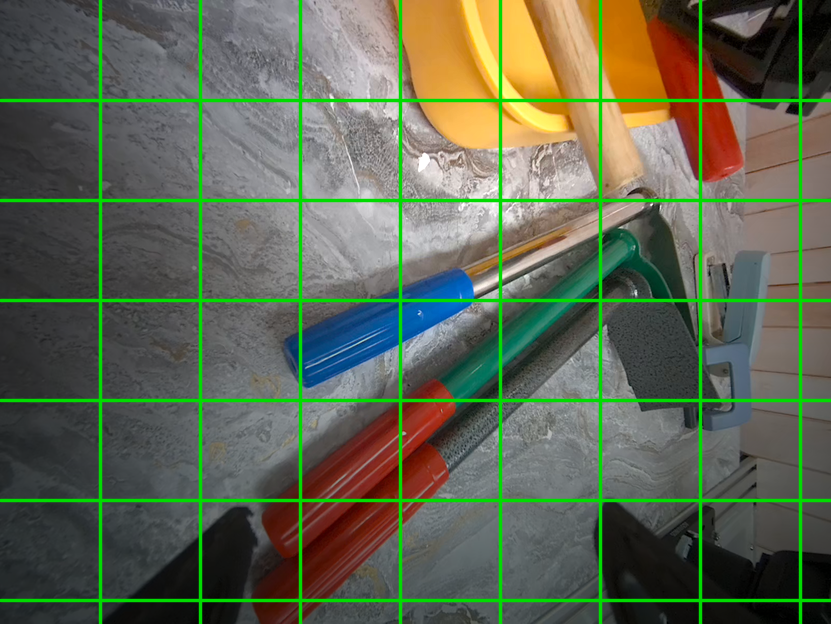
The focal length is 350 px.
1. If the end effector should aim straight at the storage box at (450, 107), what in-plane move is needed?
1.6 centimeters right; 9.8 centimeters up
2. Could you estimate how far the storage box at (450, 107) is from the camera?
approximately 19.0 centimeters
